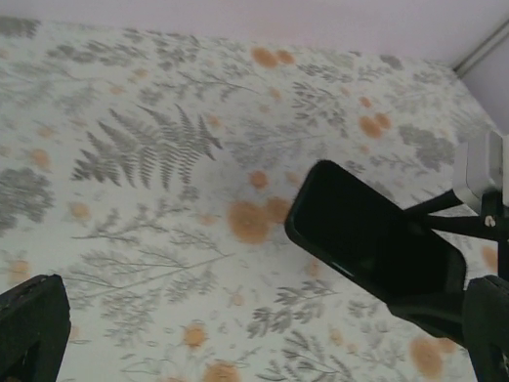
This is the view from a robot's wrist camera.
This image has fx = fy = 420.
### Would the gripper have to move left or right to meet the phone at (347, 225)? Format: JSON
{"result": "right"}

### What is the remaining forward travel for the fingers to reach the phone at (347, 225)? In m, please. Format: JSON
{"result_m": 0.184}

